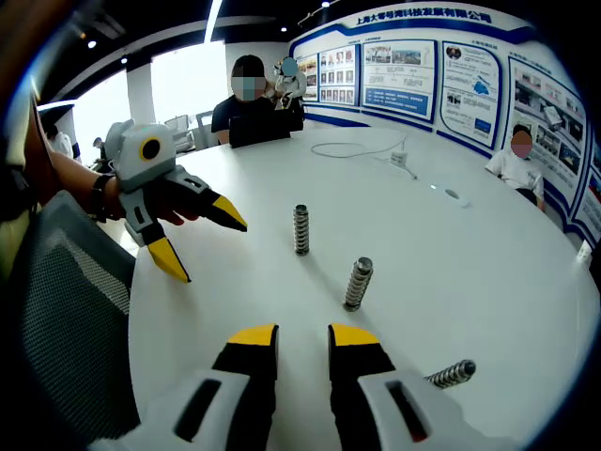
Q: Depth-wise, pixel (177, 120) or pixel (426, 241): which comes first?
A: pixel (426, 241)
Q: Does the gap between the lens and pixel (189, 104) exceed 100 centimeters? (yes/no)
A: Yes.
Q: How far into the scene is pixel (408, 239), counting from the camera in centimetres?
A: 23.6
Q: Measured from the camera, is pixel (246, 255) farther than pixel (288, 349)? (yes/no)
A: Yes.
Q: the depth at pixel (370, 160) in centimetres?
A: 48.0
